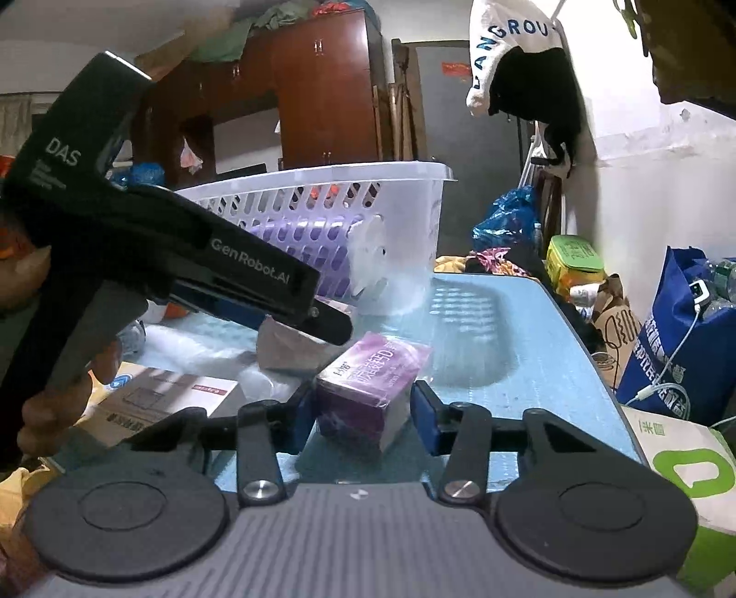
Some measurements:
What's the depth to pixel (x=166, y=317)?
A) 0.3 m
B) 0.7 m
A) 0.3 m

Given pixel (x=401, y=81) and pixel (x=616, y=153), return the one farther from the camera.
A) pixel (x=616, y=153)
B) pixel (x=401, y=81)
B) pixel (x=401, y=81)

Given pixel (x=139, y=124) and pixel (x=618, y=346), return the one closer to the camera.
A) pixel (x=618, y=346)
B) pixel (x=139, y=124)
A) pixel (x=618, y=346)

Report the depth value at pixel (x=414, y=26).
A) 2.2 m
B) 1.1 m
A) 2.2 m

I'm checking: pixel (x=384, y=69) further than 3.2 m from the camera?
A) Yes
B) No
B) No

